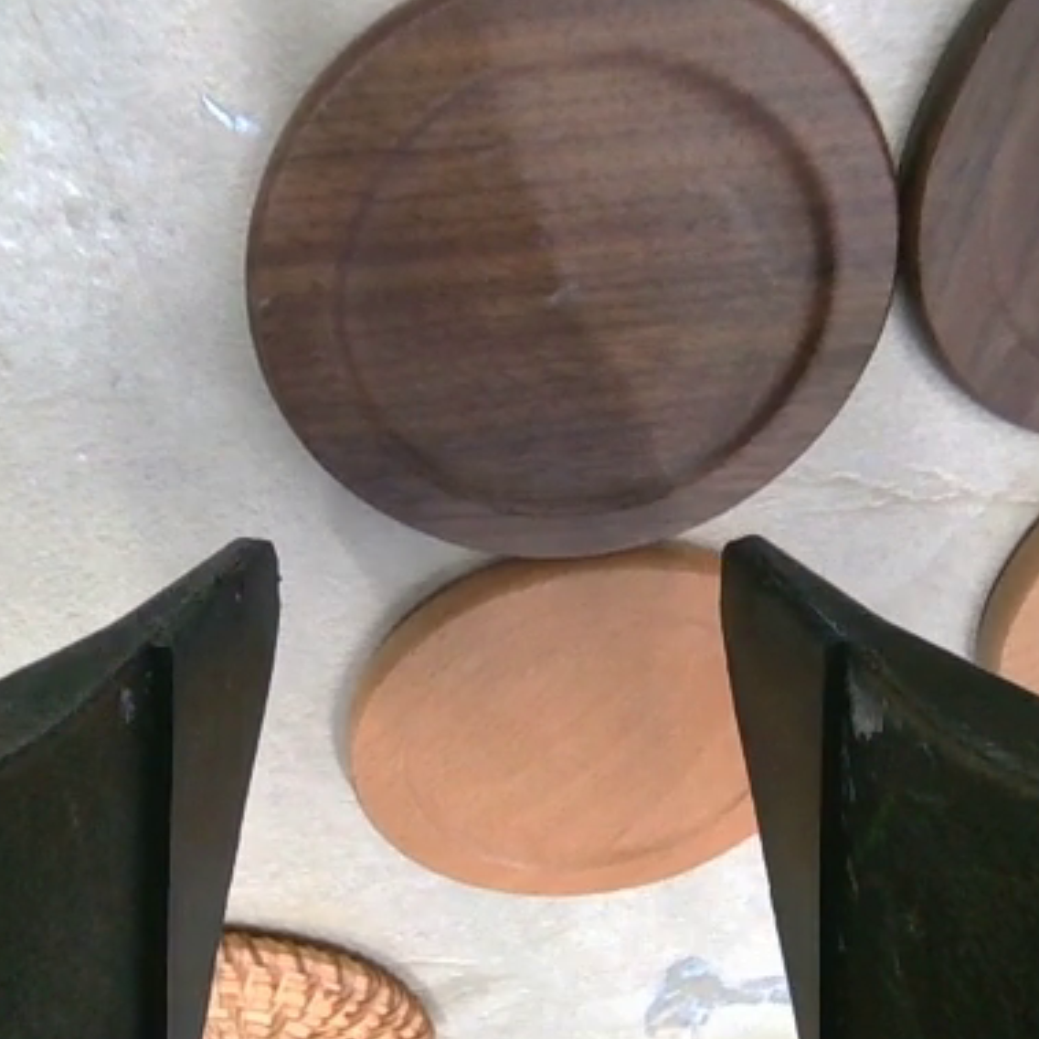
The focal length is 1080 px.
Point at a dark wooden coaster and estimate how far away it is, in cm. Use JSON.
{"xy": [571, 270], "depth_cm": 14.6}
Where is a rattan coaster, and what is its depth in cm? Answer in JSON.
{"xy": [302, 1015], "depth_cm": 23.9}
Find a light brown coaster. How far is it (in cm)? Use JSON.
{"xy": [546, 730], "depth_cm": 19.6}
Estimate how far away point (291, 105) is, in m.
0.14
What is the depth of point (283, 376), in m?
0.15
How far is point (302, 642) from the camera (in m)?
0.18
